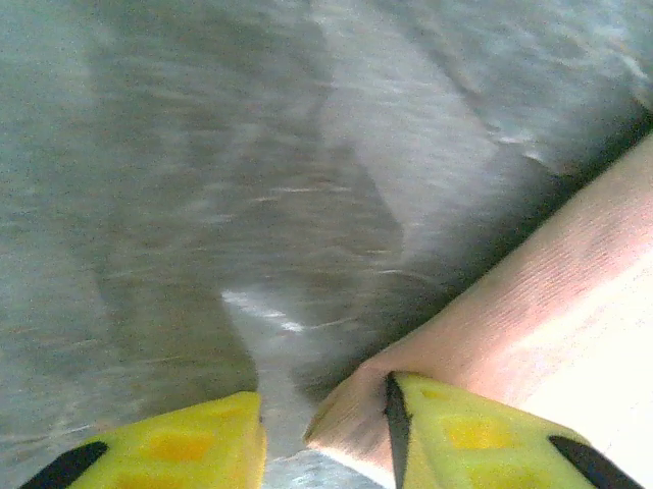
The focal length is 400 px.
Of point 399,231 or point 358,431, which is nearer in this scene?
point 399,231

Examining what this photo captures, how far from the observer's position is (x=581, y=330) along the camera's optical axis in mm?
98

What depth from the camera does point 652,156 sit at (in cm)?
7.4

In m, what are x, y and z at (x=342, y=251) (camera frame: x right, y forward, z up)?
(0.004, 0.069, -0.001)

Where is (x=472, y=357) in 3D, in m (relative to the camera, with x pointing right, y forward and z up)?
(0.034, 0.090, -0.025)

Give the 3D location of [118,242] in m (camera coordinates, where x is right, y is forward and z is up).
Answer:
(-0.029, 0.058, 0.000)

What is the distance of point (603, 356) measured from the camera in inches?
4.17

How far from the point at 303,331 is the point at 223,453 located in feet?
0.080

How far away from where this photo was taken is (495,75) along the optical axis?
0.059 m

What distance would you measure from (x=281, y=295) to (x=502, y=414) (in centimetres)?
4.4

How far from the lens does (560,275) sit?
83 millimetres

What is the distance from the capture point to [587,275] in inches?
3.33

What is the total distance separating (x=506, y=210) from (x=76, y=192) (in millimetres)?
69

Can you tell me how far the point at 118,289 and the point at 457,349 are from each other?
6.8 centimetres

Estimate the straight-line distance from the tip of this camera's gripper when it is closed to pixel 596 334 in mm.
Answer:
70

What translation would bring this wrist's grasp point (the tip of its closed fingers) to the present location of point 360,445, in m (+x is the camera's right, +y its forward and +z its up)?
(0.008, 0.003, -0.014)

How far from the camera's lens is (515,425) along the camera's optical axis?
0.066 meters

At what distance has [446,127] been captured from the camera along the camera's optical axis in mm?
62

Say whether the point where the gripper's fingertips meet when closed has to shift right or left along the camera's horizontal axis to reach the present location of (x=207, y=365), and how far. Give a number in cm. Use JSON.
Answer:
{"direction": "left", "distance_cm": 2.2}

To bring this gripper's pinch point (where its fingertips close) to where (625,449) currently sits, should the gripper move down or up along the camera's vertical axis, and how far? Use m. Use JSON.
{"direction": "down", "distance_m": 0.034}

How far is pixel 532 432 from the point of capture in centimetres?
6.4

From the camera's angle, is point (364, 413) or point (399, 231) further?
point (364, 413)

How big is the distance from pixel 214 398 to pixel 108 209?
1.72 inches

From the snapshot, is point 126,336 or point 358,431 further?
point 358,431

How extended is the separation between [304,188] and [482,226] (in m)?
0.035
